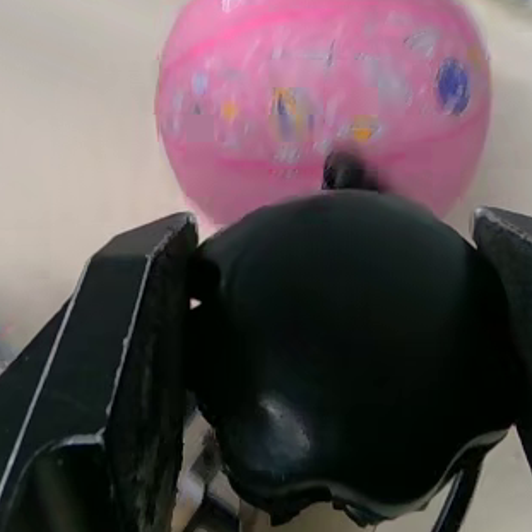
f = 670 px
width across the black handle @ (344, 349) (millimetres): 40
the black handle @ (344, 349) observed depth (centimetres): 7.6
